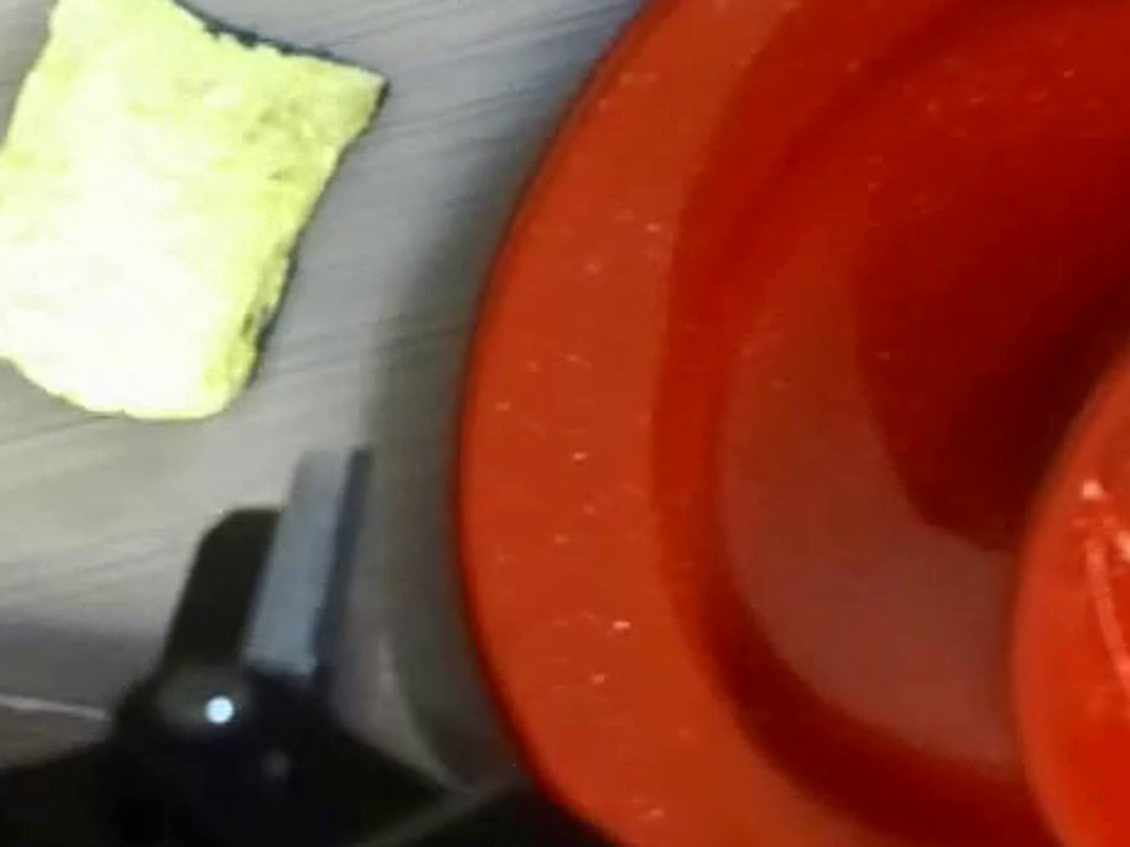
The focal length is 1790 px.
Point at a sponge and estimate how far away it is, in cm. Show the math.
Pixel: (145, 214)
Endpoints: (1, 135), (289, 271)
Apparent size = √((289 - 1)² + (271 - 135)²) = 318 px
Physical size ≈ 4.9 cm
Depth = focal length · physical size / apparent size = 1790 · 4.9 / 318 = 27.6 cm
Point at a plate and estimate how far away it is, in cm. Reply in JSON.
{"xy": [835, 339], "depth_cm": 30.1}
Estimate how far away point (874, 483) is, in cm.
31.0
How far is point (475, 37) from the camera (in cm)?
28.1
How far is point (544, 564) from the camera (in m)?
0.292
